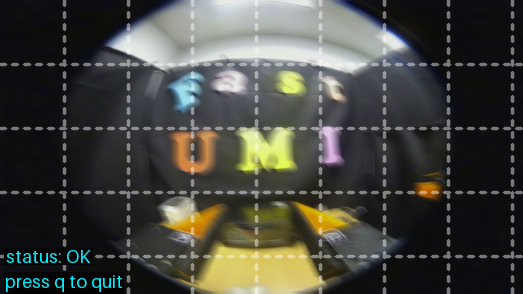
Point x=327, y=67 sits 33.6 inches from the camera.
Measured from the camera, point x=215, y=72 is 31.1 inches away.
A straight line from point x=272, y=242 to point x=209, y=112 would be 34.6 inches long.
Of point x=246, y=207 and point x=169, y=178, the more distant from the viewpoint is point x=169, y=178.
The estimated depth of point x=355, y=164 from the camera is 30.8 inches.
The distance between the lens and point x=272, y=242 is 15.3 inches.
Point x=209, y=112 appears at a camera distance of 30.7 inches.
